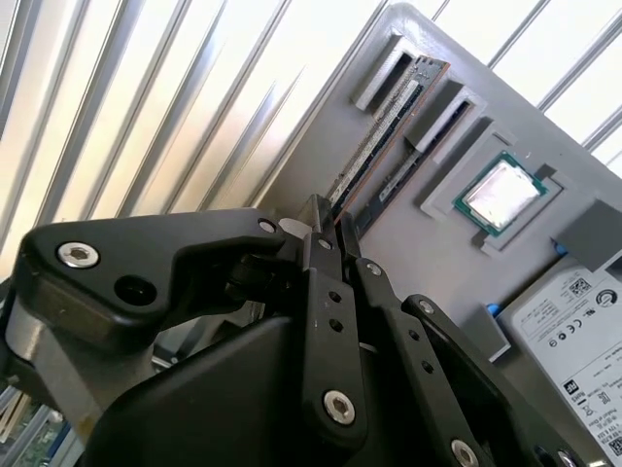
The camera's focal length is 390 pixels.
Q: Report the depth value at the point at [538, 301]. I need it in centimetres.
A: 23.0 centimetres
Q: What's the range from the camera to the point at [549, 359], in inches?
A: 8.2 inches
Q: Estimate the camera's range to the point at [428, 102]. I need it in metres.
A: 0.198 metres
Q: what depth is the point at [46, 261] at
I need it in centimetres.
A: 6.1 centimetres
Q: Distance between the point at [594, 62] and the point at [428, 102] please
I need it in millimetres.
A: 85 millimetres
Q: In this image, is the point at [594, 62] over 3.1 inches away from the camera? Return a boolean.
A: True
